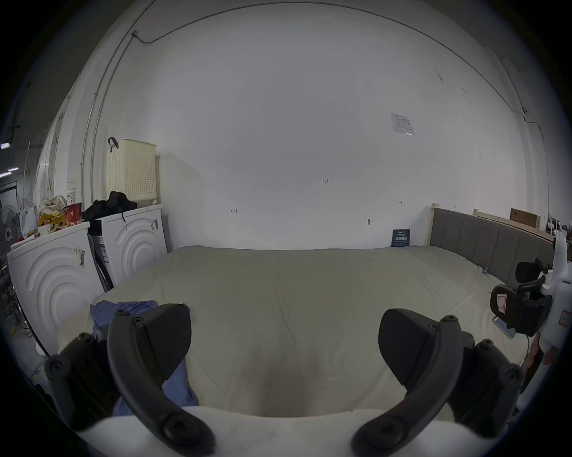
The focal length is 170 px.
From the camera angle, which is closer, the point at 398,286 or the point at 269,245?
the point at 398,286

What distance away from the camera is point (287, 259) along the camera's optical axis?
0.977 metres

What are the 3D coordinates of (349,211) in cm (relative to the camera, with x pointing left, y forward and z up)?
(-44.5, 113.3, 12.8)

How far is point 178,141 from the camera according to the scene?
42.08 inches

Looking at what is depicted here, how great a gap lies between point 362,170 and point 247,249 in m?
1.005

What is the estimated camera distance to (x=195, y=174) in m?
1.124

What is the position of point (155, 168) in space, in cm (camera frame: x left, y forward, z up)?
(106.2, 104.4, 49.3)

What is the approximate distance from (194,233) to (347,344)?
1.274 metres

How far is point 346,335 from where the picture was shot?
39.4cm

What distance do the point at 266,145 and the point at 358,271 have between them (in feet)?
3.195

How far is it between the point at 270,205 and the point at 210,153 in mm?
602

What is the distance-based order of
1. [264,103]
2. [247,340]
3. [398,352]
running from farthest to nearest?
1. [264,103]
2. [247,340]
3. [398,352]

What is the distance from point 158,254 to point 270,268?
90.1cm

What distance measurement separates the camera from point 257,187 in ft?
3.699

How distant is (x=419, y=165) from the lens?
39.93 inches

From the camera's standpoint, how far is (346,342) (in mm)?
369

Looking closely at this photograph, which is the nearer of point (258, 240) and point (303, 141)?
point (303, 141)

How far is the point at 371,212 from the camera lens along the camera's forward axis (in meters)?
1.127

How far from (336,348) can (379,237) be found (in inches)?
40.31

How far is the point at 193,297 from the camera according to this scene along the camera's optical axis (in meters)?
0.558

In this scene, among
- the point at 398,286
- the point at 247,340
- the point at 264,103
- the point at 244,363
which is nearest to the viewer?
the point at 244,363

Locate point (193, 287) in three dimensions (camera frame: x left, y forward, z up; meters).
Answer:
(0.401, 0.630, -0.252)

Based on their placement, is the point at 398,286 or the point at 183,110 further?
the point at 183,110
